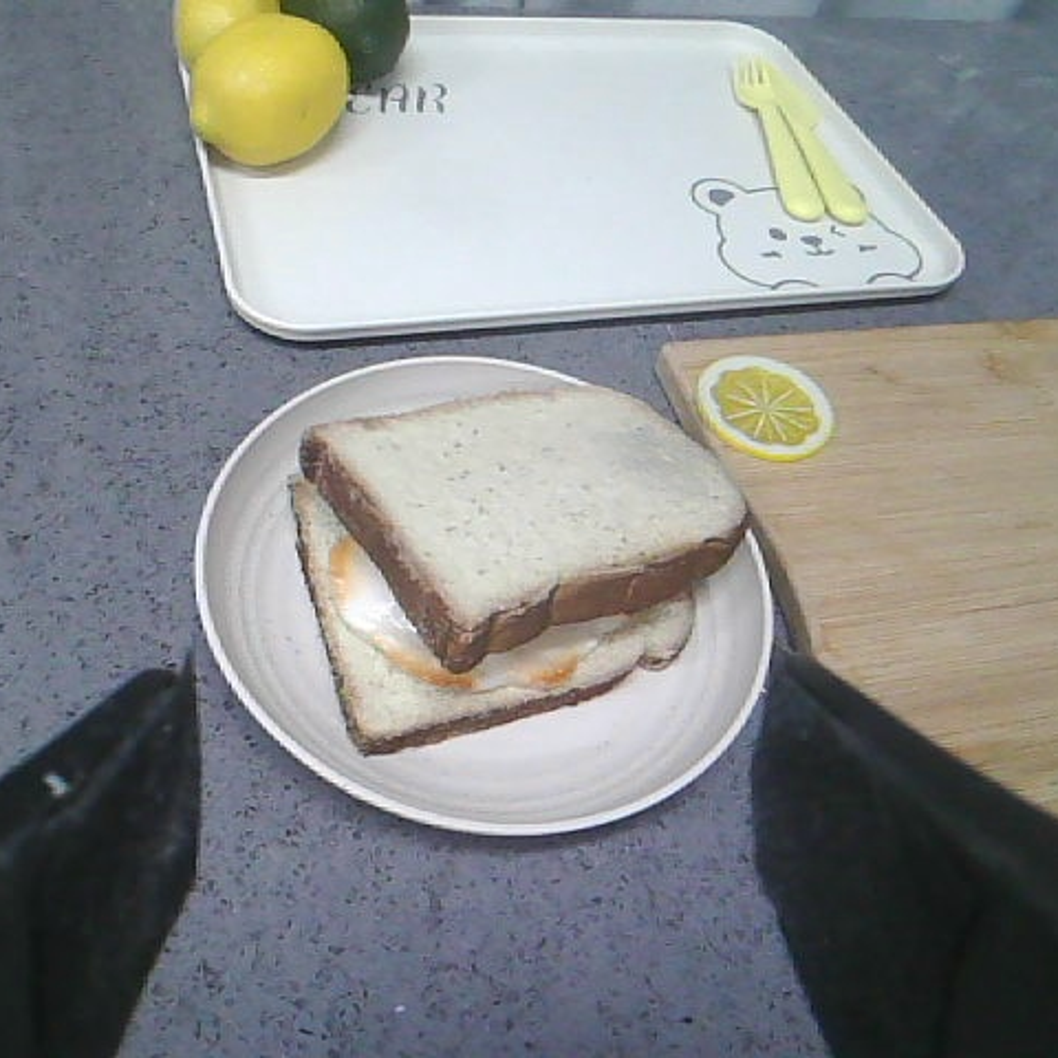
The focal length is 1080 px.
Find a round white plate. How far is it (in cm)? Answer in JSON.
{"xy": [587, 765], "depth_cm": 35.1}
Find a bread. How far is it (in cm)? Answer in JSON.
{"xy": [512, 516], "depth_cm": 34.9}
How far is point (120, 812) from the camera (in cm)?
8.7
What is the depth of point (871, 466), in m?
0.46
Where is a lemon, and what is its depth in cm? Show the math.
Pixel: (267, 89)
Endpoints: (190, 90), (347, 90)
Size in pixels = 347 − 190 = 157 px
True size ≈ 7.4 cm
Distance from the camera = focal length × true size / size in pixels = 1080 × 7.4 / 157 = 50.9 cm
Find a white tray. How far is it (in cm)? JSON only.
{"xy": [543, 170], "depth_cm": 58.7}
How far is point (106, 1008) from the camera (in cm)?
8.8
